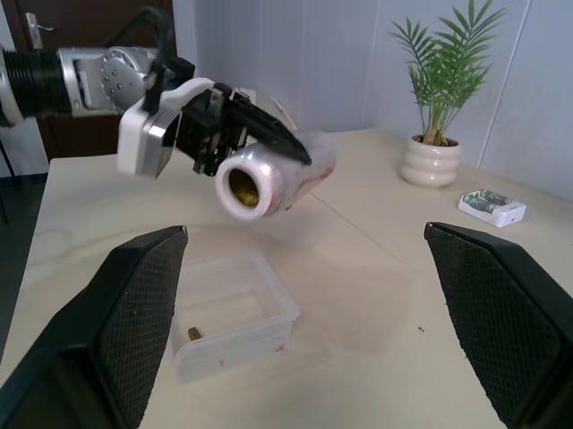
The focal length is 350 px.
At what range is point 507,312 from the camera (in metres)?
0.068

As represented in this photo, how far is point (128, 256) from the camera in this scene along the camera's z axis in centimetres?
7.3

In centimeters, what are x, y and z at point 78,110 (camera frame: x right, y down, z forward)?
(-17.4, -8.7, 30.0)

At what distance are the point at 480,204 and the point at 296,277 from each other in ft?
1.073

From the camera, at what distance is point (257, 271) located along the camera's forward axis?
0.369m

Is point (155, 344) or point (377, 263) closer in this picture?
point (155, 344)

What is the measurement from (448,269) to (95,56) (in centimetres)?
30.9

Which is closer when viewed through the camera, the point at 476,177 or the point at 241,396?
the point at 241,396

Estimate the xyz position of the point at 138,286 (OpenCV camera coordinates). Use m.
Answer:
(-0.028, 0.015, 0.070)

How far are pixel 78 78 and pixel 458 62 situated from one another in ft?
1.754

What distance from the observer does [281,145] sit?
0.273m

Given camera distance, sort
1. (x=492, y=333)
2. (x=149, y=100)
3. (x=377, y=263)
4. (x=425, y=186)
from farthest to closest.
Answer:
(x=425, y=186), (x=377, y=263), (x=149, y=100), (x=492, y=333)

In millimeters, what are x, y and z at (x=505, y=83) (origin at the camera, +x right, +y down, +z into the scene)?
(414, -238, 650)

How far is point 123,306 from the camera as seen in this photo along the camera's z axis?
2.50 inches

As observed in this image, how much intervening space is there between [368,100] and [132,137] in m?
0.860

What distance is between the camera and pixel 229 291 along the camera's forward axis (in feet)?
1.145

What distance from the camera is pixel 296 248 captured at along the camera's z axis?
0.427 meters

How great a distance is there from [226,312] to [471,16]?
55.2 cm

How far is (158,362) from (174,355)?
22.4 cm

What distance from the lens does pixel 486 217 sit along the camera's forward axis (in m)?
0.510

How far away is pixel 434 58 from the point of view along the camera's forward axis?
0.574m

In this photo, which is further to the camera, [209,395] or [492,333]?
[209,395]

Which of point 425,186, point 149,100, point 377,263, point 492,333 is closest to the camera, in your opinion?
point 492,333
